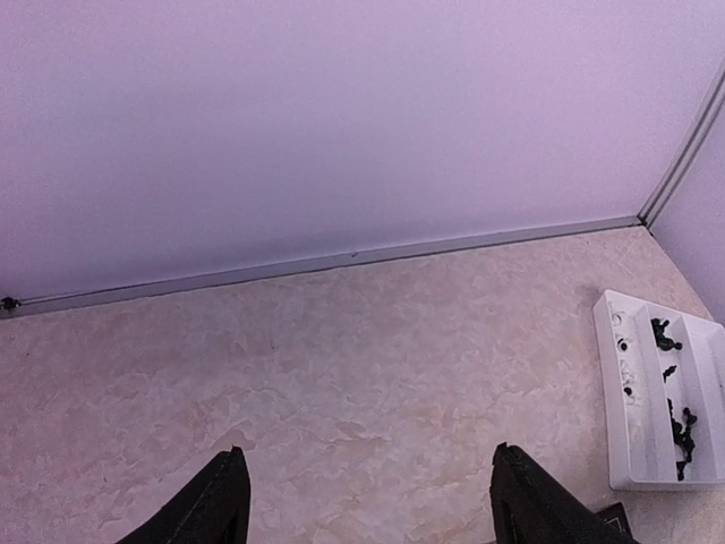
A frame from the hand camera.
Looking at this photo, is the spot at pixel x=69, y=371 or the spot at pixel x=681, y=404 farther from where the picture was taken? the spot at pixel x=681, y=404
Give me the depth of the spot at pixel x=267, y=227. 46.8 cm
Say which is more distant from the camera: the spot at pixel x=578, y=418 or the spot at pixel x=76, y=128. the spot at pixel x=578, y=418
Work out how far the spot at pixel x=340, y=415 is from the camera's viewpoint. 37.0 cm
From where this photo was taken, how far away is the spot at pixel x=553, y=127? 47.1 cm
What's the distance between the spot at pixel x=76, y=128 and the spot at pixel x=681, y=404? 77.9 cm
